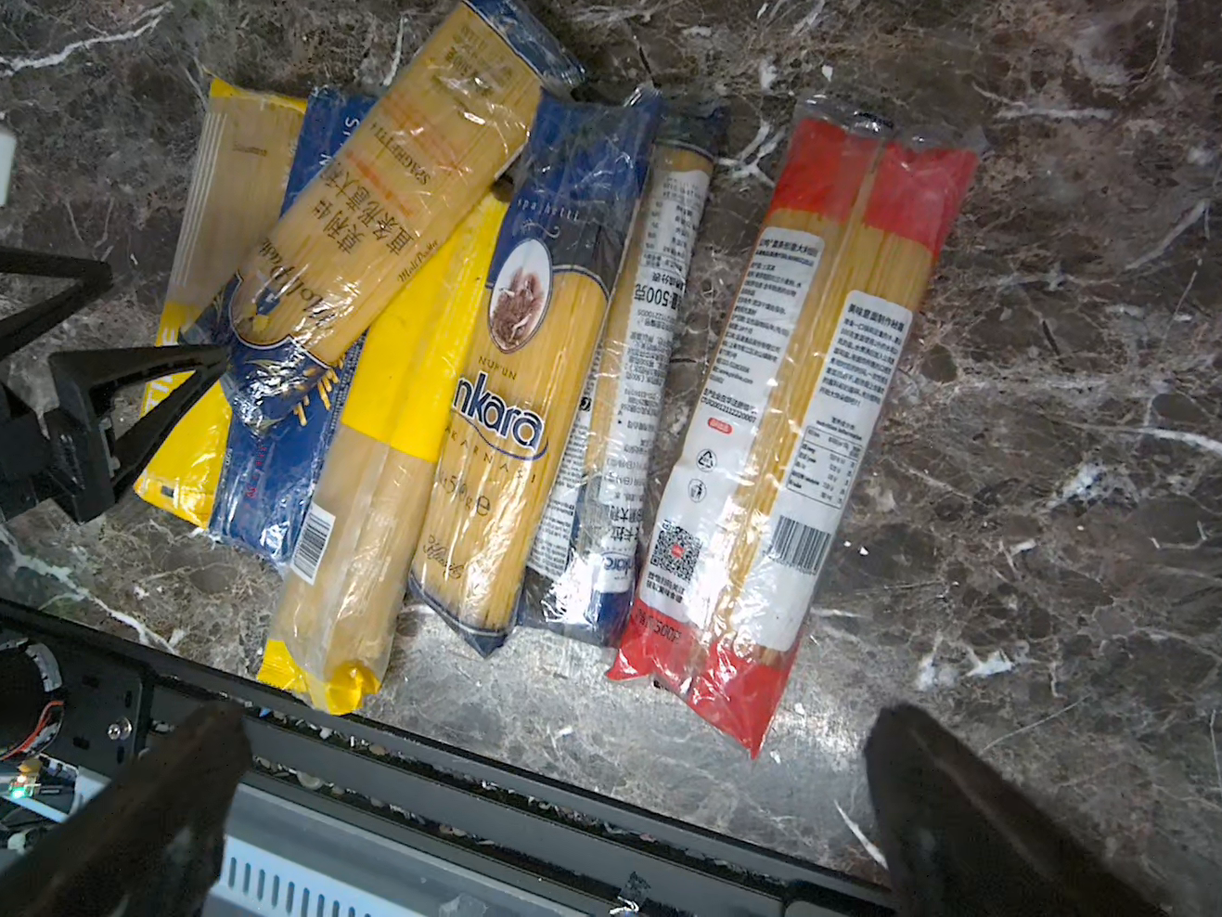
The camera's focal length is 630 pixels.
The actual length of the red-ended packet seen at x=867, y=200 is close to 27 centimetres.
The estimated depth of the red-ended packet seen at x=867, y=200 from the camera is 29 centimetres.
